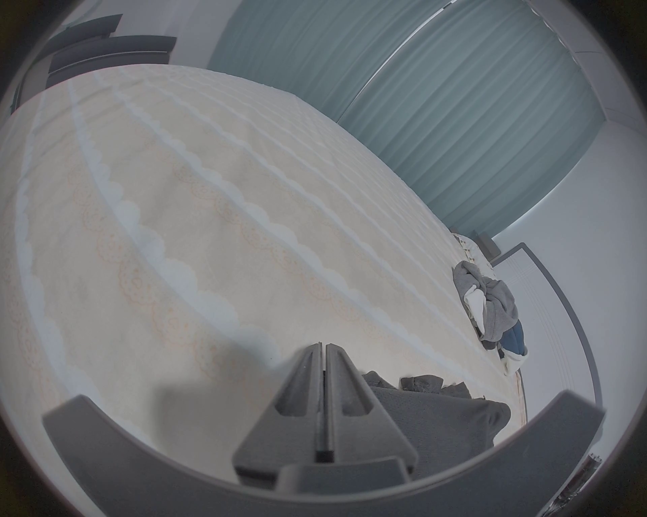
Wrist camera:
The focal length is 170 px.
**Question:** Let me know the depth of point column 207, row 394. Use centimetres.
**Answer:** approximately 5.7 cm

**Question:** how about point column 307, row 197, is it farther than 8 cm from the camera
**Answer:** yes

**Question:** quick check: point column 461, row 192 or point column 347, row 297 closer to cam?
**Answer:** point column 347, row 297

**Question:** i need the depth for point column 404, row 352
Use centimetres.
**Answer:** approximately 14.4 cm

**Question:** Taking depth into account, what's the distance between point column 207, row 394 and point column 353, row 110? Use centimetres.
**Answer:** approximately 161.3 cm

